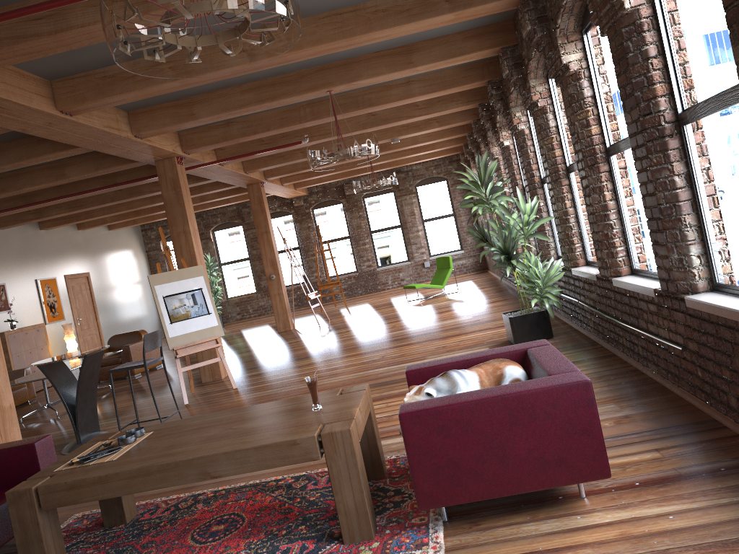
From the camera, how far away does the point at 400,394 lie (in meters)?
5.70

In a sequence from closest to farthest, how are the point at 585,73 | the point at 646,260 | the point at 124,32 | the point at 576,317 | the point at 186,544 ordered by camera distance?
1. the point at 124,32
2. the point at 186,544
3. the point at 646,260
4. the point at 585,73
5. the point at 576,317

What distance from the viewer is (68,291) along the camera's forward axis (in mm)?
14008

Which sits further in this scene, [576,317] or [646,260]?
[576,317]

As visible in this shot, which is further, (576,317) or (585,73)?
(576,317)

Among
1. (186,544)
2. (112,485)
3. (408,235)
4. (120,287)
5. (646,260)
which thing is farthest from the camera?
(408,235)

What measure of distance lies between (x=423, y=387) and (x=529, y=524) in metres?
0.81

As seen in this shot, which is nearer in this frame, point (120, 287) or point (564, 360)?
point (564, 360)

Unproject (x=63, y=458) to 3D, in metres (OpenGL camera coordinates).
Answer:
(-1.72, -1.19, -3.59)

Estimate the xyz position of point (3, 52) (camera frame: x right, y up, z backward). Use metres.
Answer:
(-2.43, 1.30, -4.24)

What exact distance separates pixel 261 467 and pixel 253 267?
15.3 m

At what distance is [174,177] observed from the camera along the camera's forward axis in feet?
28.3

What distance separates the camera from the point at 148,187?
38.4 feet

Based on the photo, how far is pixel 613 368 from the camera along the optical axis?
5.09 m

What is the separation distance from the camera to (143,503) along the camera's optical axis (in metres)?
4.17

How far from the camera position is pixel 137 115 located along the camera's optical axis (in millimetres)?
7145

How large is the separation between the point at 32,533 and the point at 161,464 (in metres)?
0.75

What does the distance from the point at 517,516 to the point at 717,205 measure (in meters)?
1.96

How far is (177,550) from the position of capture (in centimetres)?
332

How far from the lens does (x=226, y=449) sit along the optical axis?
305 centimetres

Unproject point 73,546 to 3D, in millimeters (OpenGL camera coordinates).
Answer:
(-1711, -1728, -3693)

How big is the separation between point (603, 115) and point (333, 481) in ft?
12.0

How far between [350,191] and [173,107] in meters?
10.5
